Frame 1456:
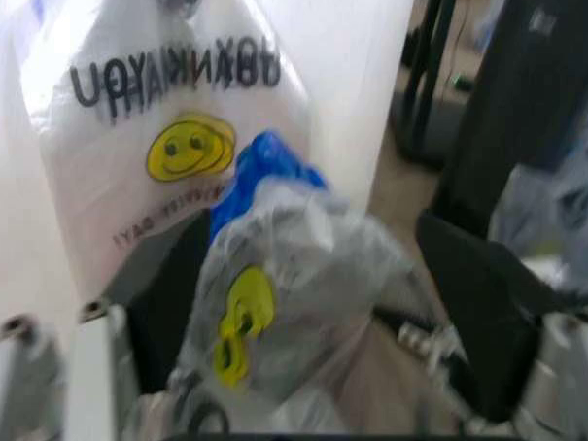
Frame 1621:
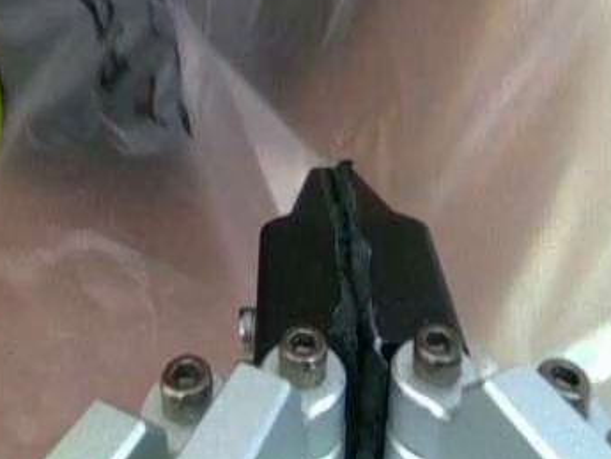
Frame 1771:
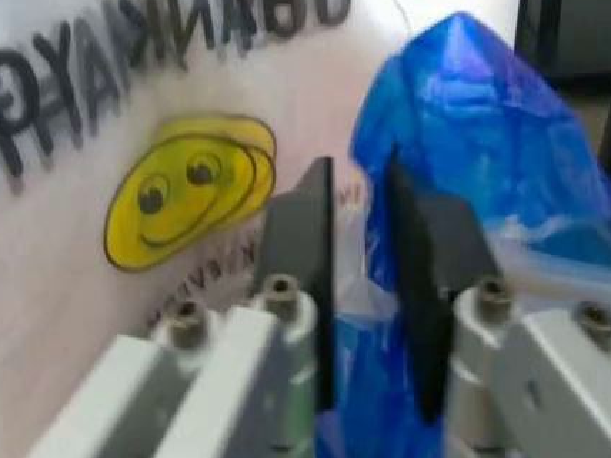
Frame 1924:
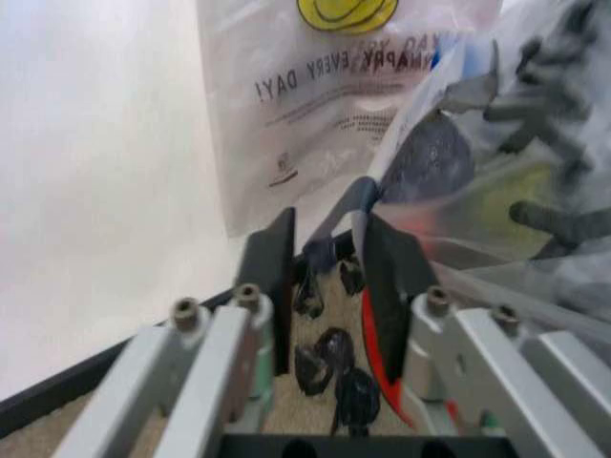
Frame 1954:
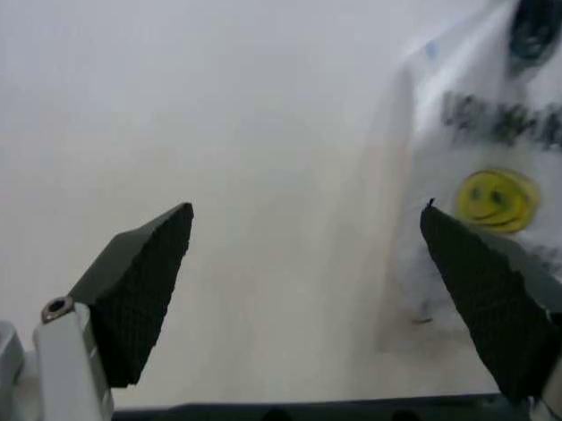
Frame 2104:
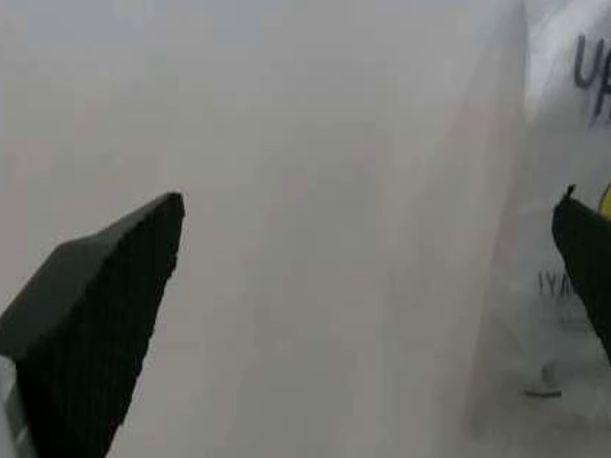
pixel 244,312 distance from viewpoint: 478 mm
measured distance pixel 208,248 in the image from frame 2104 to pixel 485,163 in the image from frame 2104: 268 mm
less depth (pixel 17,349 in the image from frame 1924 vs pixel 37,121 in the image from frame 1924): pixel 37,121 in the image from frame 1924
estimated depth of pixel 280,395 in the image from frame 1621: 78 mm
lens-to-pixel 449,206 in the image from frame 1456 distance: 830 mm
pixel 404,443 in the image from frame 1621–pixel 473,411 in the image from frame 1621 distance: 16 mm
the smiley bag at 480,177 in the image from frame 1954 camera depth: 398 mm
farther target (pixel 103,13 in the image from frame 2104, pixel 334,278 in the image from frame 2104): pixel 334,278 in the image from frame 2104
